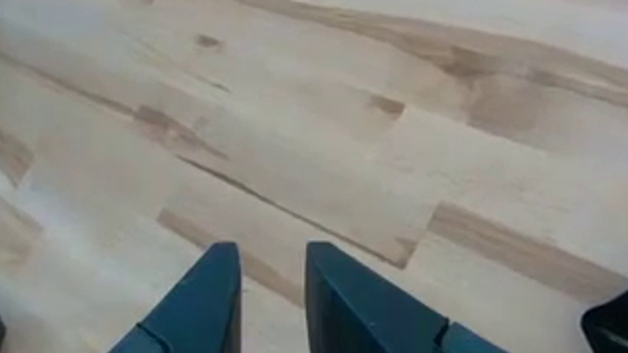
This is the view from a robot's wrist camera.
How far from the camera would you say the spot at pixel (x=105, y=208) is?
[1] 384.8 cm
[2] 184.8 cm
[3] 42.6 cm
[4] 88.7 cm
[3]
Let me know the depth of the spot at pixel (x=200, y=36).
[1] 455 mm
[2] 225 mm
[1]
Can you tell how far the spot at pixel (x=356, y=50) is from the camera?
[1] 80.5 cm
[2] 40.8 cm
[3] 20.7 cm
[2]
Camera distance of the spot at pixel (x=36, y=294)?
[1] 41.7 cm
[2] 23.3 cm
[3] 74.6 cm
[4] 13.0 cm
[1]
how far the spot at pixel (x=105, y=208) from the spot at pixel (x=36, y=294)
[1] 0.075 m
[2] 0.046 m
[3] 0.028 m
[1]
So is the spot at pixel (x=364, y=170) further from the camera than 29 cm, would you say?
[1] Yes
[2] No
[1]
